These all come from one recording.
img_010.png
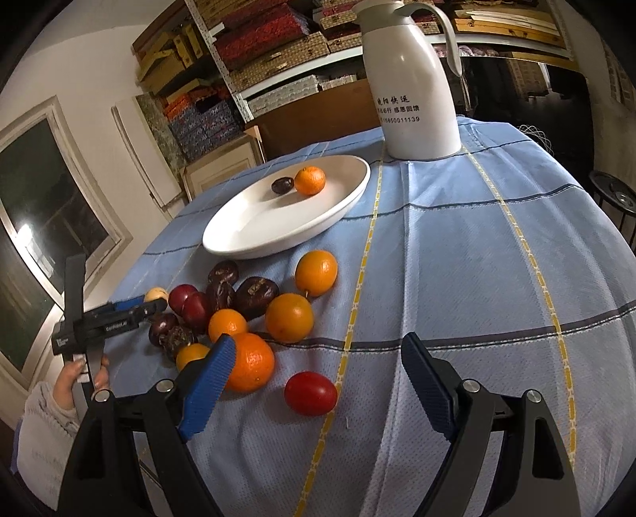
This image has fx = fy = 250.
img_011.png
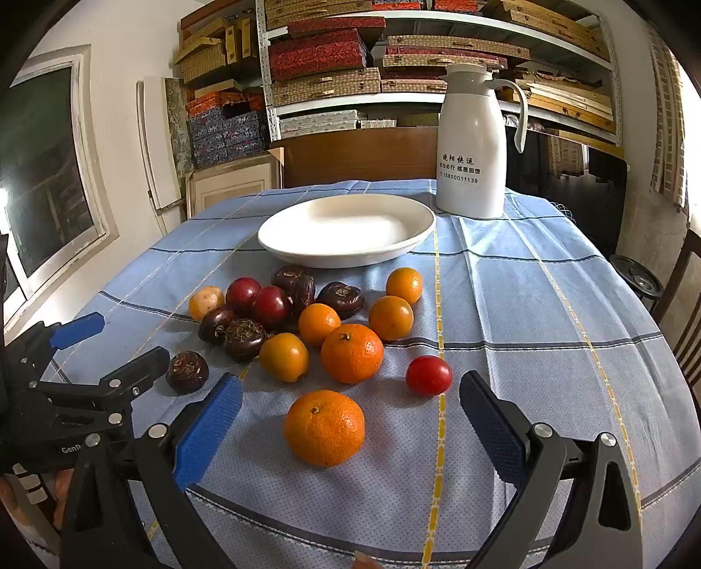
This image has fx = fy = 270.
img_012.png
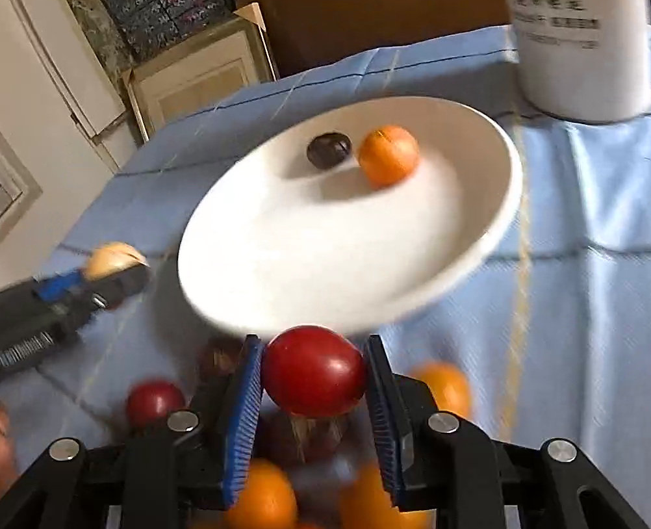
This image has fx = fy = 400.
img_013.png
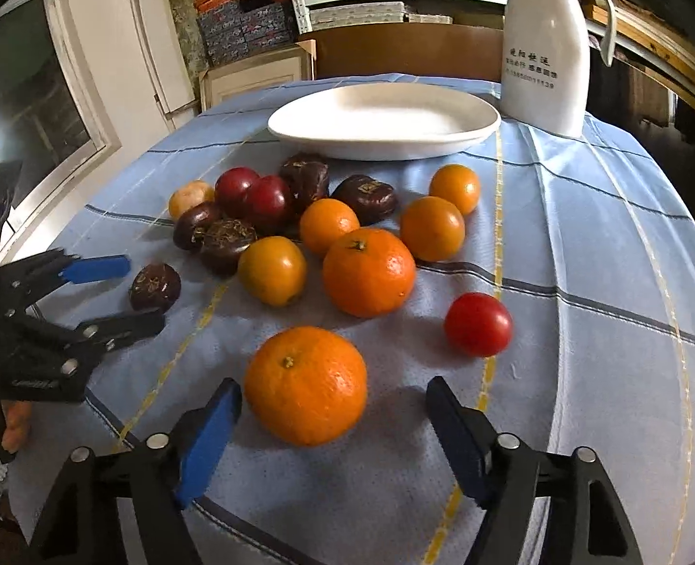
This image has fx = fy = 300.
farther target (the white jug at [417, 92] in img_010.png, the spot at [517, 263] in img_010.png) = the white jug at [417, 92] in img_010.png
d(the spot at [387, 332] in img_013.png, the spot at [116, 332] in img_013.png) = 5.6 inches
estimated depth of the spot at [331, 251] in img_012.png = 11.1 inches
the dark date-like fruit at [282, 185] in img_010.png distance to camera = 15.6 inches
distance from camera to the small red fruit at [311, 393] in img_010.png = 5.0 inches
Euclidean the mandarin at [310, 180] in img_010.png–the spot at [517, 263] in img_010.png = 11.1 inches
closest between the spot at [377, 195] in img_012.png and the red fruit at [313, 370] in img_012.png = the red fruit at [313, 370] in img_012.png
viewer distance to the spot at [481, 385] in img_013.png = 4.7 inches
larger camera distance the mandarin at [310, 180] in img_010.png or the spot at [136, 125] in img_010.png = the spot at [136, 125] in img_010.png
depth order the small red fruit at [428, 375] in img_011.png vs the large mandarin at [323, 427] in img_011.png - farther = the small red fruit
